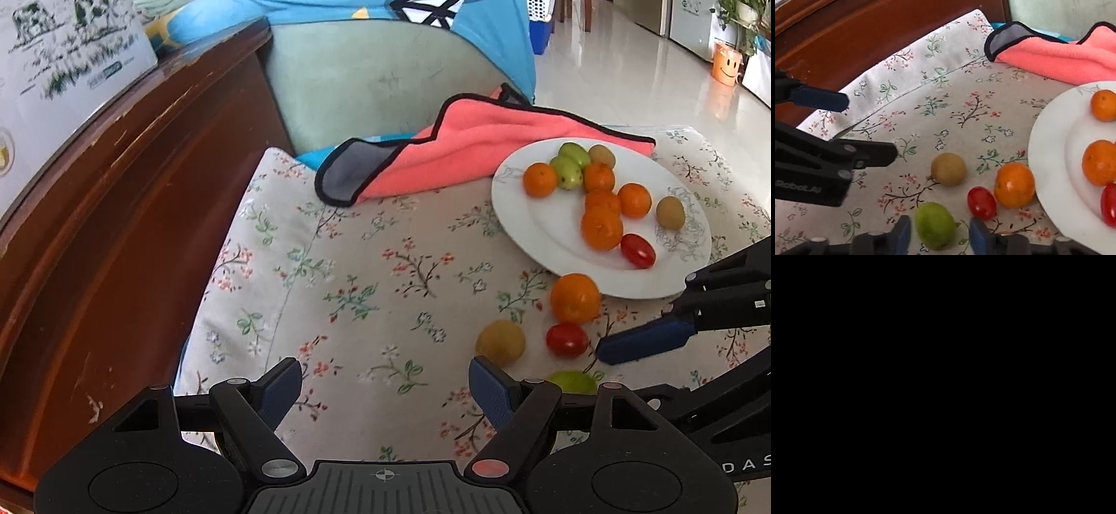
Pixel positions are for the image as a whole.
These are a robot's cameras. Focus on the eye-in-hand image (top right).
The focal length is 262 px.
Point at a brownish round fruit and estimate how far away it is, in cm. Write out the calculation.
Location: (948, 168)
Opposite edges: (930, 169), (967, 169)
Apparent size = 967 - 930 = 37 px
Real size: about 2.9 cm
Distance = focal length * real size / apparent size = 262 * 2.9 / 37 = 20.5 cm
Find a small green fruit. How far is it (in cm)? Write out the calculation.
Location: (935, 225)
Opposite edges: (918, 235), (950, 214)
Apparent size = sqrt((950 - 918)^2 + (235 - 214)^2) = 38 px
Real size: about 2.2 cm
Distance = focal length * real size / apparent size = 262 * 2.2 / 38 = 15.2 cm
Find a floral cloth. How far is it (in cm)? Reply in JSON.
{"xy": [914, 107], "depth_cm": 30.2}
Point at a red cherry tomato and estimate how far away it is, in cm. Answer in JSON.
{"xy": [981, 202], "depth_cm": 18.1}
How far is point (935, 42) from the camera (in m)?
0.344
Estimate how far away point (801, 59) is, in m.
0.282
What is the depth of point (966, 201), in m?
0.202
